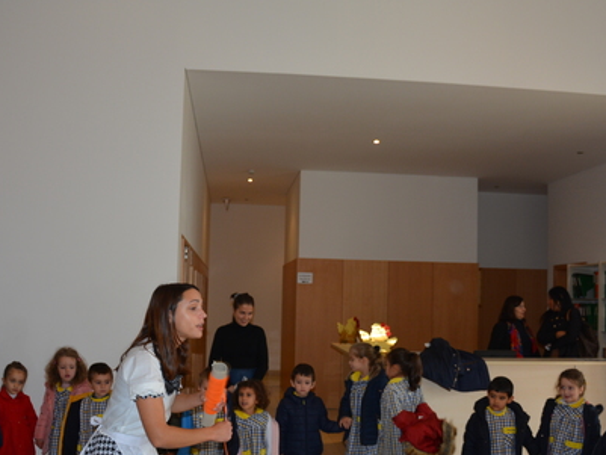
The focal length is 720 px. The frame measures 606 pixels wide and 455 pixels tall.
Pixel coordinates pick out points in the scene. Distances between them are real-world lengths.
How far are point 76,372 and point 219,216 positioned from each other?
33.0 ft

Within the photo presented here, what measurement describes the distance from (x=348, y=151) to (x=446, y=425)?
18.0 feet

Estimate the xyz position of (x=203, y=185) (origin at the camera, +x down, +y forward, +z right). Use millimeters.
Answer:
(-624, 10757, -1481)

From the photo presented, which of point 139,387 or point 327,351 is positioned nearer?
point 139,387

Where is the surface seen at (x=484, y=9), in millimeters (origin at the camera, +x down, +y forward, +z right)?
(-1899, 6355, 1588)

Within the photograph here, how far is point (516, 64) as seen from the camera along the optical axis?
20.9ft

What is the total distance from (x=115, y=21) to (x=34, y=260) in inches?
80.2

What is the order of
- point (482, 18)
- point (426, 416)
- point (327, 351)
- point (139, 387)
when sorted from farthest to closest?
point (327, 351) > point (482, 18) > point (426, 416) > point (139, 387)

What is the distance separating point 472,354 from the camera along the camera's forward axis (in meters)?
5.88

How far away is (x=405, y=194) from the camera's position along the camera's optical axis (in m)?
11.0

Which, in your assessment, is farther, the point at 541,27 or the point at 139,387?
the point at 541,27

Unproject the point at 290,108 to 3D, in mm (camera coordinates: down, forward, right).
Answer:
(-1188, 7245, -119)

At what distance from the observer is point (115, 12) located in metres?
5.96

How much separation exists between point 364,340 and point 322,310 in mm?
3470

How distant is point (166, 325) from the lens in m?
2.54

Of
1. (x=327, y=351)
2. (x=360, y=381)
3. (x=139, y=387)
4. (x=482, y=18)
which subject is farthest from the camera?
(x=327, y=351)

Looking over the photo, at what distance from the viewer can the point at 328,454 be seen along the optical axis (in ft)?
24.2

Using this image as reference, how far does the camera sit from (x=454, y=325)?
10.8m

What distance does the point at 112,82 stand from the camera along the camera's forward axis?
5912 millimetres

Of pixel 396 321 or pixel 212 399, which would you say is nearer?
pixel 212 399

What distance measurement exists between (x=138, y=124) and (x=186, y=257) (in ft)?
5.30

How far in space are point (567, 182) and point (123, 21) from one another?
24.4 feet

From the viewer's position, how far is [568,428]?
467cm
